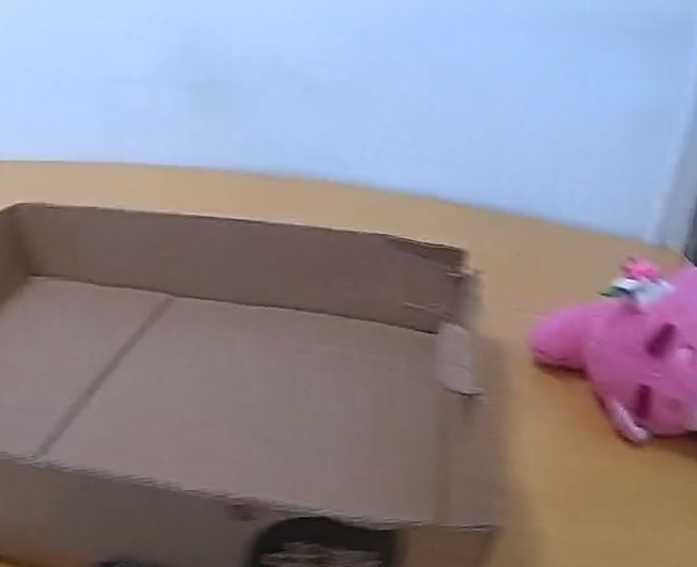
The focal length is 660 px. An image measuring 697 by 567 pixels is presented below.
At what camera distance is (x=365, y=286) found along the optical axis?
58.5 centimetres

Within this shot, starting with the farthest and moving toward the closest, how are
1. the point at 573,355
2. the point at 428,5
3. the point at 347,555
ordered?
the point at 428,5, the point at 573,355, the point at 347,555

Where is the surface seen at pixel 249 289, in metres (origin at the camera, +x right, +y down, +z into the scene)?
(-0.090, 0.004, 0.597)

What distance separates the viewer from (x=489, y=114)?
3.235 feet

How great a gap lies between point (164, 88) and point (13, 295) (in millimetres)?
547

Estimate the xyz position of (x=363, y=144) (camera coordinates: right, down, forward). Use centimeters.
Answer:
(2.2, -22.1, 102.4)

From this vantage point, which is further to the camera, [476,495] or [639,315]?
[639,315]

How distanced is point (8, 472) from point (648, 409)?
1.418 ft

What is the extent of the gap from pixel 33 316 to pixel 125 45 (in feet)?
2.034

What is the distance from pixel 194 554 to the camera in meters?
0.277

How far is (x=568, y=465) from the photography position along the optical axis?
43.9 cm

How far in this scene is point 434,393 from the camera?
1.625 ft

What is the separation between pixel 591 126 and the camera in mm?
973

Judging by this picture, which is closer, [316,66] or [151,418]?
[151,418]

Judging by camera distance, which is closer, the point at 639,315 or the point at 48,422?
the point at 48,422

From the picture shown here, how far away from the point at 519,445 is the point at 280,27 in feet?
2.494

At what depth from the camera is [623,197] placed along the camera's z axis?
3.314ft

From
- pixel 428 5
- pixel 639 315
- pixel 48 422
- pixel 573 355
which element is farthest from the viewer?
pixel 428 5

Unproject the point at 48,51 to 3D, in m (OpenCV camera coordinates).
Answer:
(-0.506, -0.418, 0.994)

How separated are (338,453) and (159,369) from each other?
161mm

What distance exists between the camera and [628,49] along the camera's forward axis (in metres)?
0.916

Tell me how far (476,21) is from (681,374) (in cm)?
67.8

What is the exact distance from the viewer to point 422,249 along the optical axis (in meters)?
0.570
